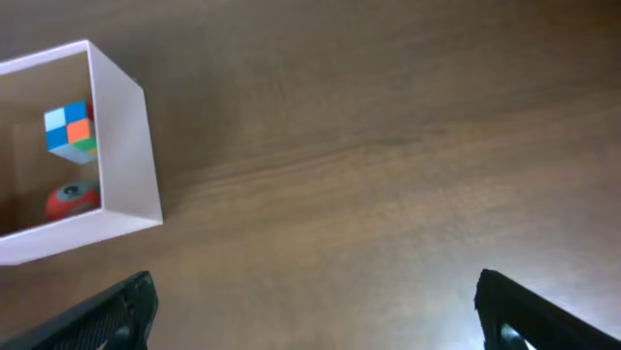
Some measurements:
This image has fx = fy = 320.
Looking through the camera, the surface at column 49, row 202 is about 33.6 cm away.
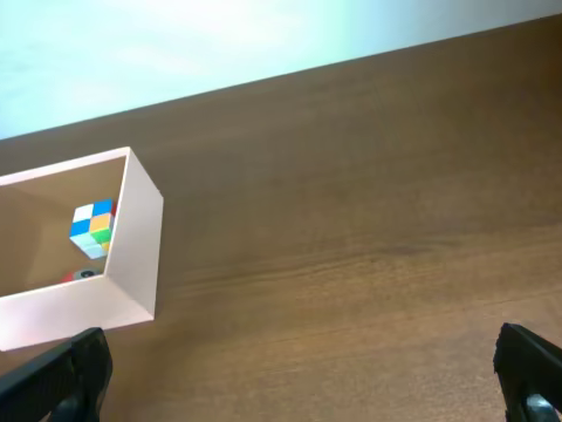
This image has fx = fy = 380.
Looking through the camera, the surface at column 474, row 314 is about 37.0 cm away.
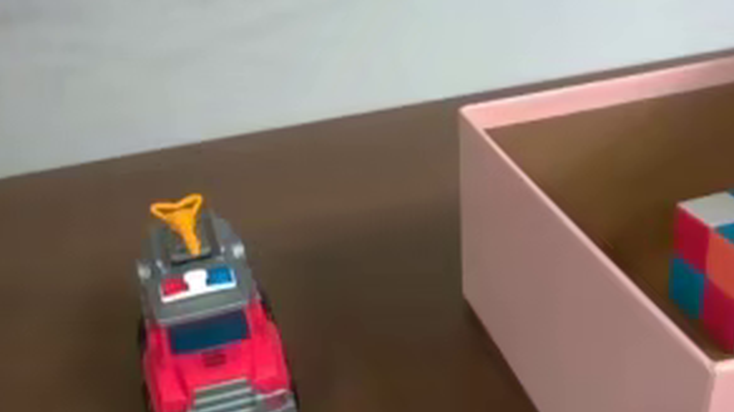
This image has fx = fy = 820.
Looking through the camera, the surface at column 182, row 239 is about 34.7 cm away.
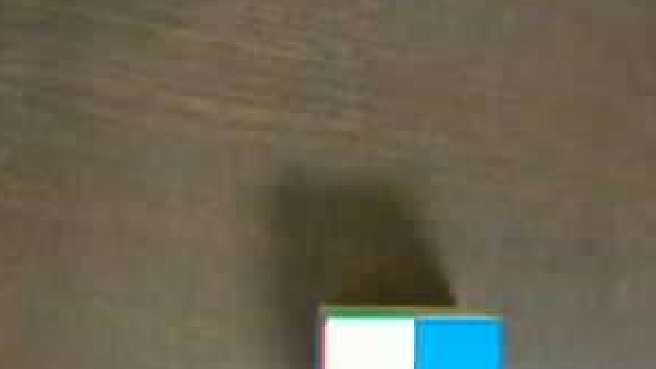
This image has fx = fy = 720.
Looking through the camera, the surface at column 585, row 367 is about 24.9 cm away.
